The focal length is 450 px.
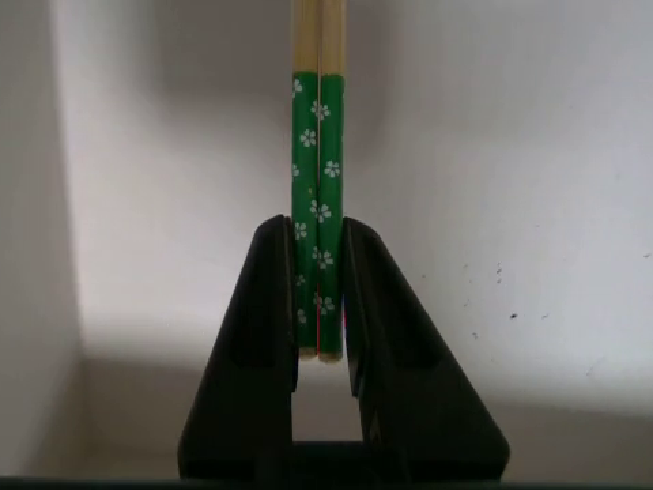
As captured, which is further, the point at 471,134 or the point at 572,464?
the point at 572,464

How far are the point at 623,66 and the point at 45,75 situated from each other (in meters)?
0.207

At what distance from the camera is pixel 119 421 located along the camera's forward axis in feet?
0.728

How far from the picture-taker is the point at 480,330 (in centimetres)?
20.4

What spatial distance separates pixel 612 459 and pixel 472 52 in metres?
0.207

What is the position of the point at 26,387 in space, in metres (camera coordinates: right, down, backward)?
(-0.117, 0.056, -0.161)

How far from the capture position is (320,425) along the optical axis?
0.214 metres

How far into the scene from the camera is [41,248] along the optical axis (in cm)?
16.1

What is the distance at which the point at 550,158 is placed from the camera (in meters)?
0.178

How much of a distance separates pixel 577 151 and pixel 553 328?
77 millimetres

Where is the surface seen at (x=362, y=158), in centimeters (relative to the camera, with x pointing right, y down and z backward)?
(1.4, -3.4, -17.6)

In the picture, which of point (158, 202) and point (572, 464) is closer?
point (158, 202)

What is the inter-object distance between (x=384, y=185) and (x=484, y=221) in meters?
0.044

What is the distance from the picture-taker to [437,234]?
0.188m

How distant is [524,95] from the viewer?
17.0cm

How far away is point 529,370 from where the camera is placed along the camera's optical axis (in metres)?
0.213

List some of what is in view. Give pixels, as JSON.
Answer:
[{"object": "chopsticks", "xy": [317, 123]}]

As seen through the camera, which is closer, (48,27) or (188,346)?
(48,27)
